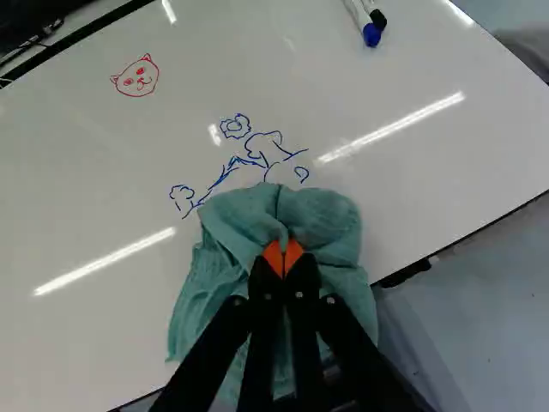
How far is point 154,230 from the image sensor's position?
245mm

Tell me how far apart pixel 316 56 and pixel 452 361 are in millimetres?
1118

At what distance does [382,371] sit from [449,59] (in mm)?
364

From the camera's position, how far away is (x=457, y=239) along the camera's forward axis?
0.666 ft

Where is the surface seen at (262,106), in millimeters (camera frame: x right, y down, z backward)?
(-26, -145, -276)

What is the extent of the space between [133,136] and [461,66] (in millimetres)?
450

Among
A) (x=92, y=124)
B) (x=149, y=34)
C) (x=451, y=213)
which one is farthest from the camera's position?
(x=149, y=34)

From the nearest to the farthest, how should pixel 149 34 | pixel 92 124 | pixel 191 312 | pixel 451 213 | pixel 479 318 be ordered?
pixel 191 312
pixel 451 213
pixel 92 124
pixel 149 34
pixel 479 318

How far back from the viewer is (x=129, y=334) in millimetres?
215

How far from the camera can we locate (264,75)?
0.950 ft

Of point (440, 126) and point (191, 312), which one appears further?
point (440, 126)

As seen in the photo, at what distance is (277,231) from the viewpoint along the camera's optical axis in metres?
0.178

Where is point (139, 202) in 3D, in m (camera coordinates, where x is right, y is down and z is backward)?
(-0.182, -0.014, -0.258)

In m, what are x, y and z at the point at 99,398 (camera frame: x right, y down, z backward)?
(-0.188, 0.190, -0.200)

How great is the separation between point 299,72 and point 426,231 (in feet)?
0.849

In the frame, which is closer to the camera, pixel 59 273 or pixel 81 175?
pixel 59 273

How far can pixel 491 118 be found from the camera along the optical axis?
0.230m

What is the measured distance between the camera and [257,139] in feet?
0.862

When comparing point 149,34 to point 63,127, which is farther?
point 149,34

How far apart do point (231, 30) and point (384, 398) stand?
458mm

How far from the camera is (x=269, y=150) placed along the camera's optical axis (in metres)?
0.256

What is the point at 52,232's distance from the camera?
261 millimetres

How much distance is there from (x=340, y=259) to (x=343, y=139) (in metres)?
0.149
